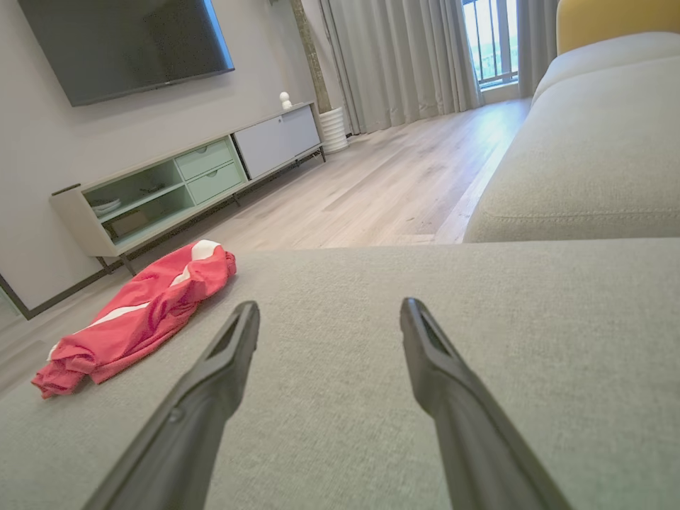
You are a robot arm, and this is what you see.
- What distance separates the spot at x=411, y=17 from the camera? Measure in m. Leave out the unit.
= 3.294
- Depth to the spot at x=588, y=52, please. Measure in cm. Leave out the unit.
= 166.0
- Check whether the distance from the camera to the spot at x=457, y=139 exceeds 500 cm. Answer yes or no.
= no
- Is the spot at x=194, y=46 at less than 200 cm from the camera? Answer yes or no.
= no
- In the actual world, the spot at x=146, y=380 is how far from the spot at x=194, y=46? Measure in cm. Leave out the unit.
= 270.9
